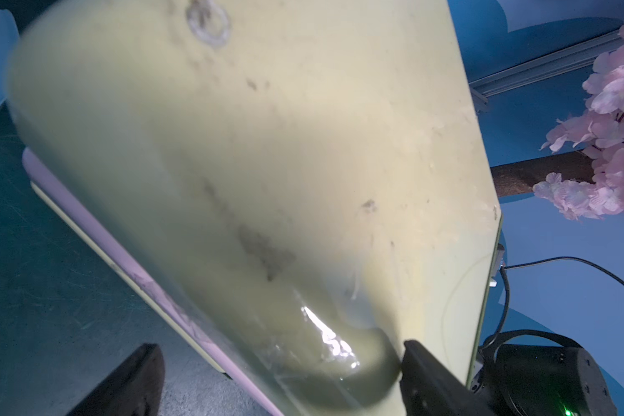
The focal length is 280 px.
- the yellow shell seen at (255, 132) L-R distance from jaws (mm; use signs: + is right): -6
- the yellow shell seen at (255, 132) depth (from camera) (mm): 58
